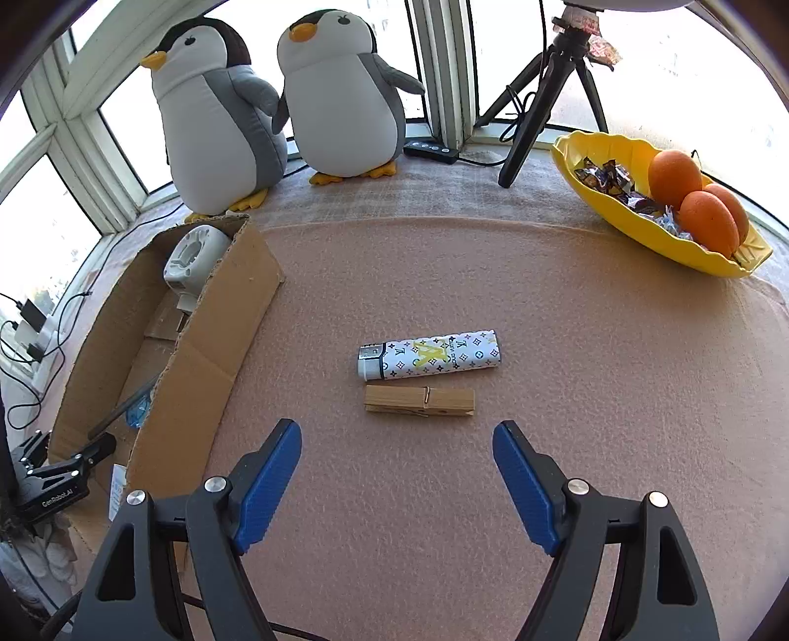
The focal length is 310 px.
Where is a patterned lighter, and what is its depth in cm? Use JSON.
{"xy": [428, 353], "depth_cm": 16.8}
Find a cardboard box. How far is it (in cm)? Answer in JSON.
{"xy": [206, 344], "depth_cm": 15.7}
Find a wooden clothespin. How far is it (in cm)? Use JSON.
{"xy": [419, 400], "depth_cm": 15.4}
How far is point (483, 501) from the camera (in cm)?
13.3
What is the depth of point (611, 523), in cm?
5.5
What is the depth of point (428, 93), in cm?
26.6
